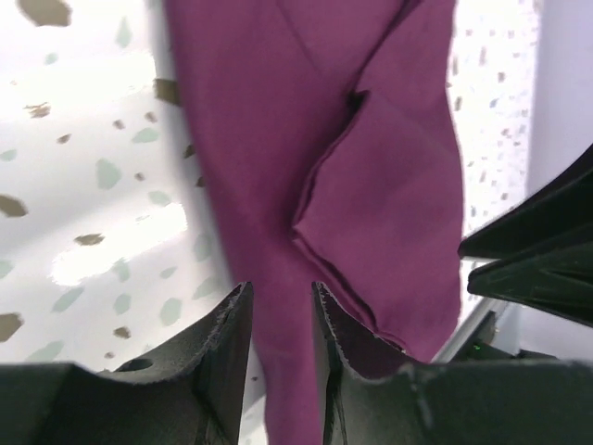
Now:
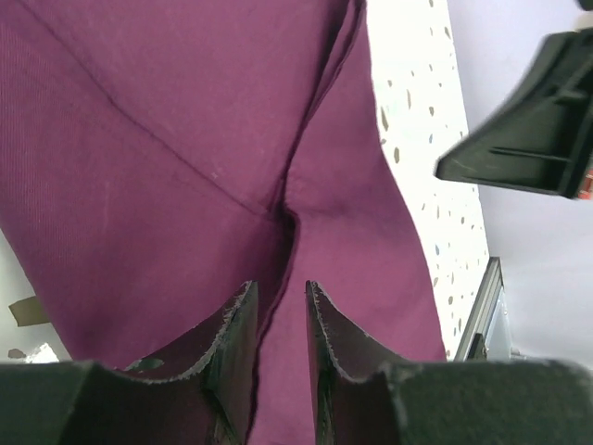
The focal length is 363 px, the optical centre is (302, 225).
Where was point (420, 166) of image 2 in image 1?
[476, 124]
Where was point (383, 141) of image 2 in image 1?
[449, 84]
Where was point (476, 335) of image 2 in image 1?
[489, 312]
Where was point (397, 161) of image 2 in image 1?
[457, 109]
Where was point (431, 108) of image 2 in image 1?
[501, 73]
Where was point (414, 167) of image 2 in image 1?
[471, 123]
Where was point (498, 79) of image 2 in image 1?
[577, 64]
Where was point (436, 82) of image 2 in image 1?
[512, 52]
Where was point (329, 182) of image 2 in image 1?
[395, 96]
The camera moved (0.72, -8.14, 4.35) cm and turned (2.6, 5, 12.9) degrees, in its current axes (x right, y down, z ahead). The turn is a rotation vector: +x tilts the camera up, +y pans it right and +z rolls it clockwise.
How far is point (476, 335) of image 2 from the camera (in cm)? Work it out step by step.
Same point in image 1: (489, 312)
Lens distortion: small
Without the rotation = (489, 312) rotated by (-2.6, -5, -12.9) degrees = (468, 286)
Shift in y = 286 − 335 = -49 px
Pixels from centre = 286 − 225 = 61 px
Depth = (focal length × move down − pixels from centre × move ahead) ÷ shift = (363 × (-8.14) − 61 × 4.35) ÷ (-49) = (-2954.82 − 265.35) ÷ (-49) = -3220.17 ÷ (-49) = 65.7 cm
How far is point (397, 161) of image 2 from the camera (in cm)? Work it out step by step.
Same point in image 1: (457, 109)
Lens distortion: small
Without the rotation = (457, 109) rotated by (-2.6, -5, -12.9) degrees = (393, 103)
Shift in y = 103 − 161 = -58 px
Pixels from centre = 103 − 225 = -122 px
Depth = (focal length × move down − pixels from centre × move ahead) ÷ shift = (363 × (-8.14) − (-122) × 4.35) ÷ (-58) = (-2954.82 − (-530.7)) ÷ (-58) = -2424.12 ÷ (-58) = 41.8 cm
